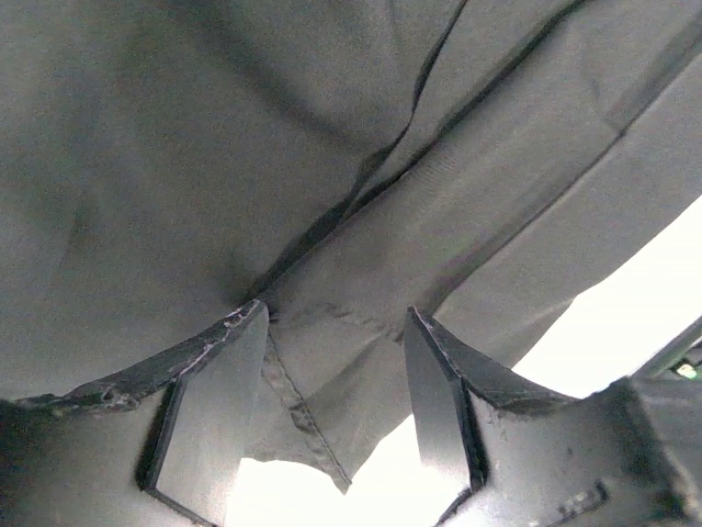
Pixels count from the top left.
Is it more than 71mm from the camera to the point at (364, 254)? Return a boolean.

True

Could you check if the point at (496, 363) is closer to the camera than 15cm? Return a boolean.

True

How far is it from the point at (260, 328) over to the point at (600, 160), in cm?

About 14.2cm

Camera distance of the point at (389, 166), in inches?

About 5.5in

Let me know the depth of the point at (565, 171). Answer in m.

About 0.163m

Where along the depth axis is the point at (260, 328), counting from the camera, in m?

About 0.141m

